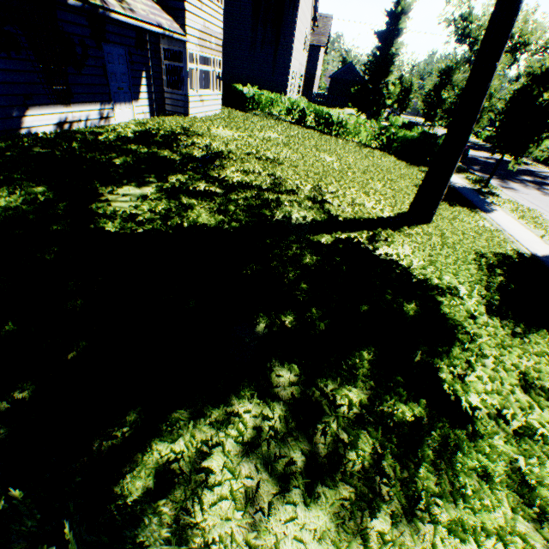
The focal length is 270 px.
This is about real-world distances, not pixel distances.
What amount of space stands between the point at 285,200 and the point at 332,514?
20.5 feet

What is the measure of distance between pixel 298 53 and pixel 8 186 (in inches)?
1025

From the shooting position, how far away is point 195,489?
1.99 meters

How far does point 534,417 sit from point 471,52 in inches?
2935

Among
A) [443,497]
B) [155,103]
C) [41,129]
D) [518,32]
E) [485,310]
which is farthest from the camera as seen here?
[518,32]

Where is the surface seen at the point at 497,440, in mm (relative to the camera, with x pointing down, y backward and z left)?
(1851, -3061, -2491)

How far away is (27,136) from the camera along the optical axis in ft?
22.6

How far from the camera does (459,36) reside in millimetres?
53531

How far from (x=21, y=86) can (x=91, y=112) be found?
7.13ft

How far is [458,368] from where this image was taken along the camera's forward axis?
12.6 ft

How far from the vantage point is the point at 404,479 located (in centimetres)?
246

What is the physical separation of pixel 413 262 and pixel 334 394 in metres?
4.62

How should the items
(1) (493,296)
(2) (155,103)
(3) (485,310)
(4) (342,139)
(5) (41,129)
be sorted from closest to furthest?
(3) (485,310) < (1) (493,296) < (5) (41,129) < (2) (155,103) < (4) (342,139)

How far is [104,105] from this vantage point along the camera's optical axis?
9148 millimetres

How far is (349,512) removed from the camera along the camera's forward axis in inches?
87.7

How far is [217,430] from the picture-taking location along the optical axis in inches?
93.7

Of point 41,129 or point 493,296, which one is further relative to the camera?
point 41,129

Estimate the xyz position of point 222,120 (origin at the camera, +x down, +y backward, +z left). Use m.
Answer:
(-7.99, -14.24, 2.69)

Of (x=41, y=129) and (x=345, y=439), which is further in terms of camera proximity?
(x=41, y=129)

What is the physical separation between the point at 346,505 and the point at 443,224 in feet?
31.4

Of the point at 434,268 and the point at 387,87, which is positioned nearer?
the point at 434,268

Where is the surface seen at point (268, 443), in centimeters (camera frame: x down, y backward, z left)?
(148, -239, 5)

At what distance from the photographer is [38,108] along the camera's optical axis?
7133mm
